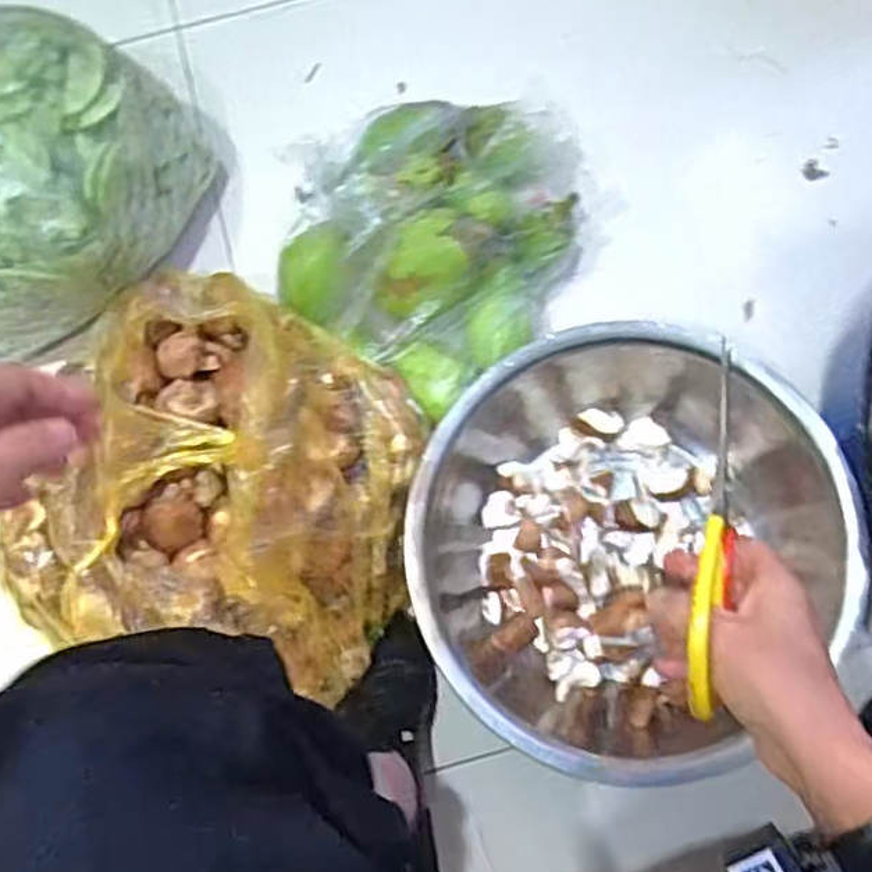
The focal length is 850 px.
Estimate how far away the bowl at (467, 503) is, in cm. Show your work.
Edge pixels: (404, 558), (871, 561)
Actual size: about 40.1 cm
Size in pixels = sqrt((871 - 404)^2 + (561 - 558)^2) = 467 px
Distance = focal length * actual size / size in pixels = 850 * 40.1 / 467 = 73.0 cm
